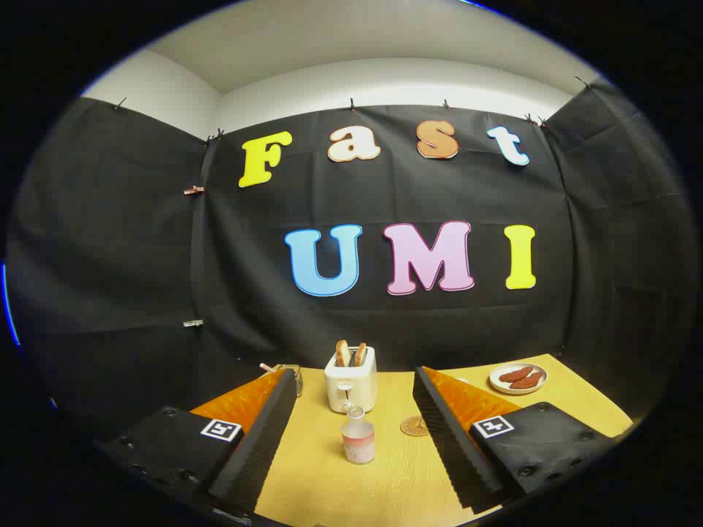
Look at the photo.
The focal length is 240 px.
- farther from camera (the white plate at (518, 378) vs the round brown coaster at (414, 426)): white plate
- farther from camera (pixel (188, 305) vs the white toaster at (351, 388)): pixel (188, 305)
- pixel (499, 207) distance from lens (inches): 35.1
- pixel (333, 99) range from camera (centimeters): 108.6
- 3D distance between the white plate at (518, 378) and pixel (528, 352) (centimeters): 41.7
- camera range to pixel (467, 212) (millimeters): 903
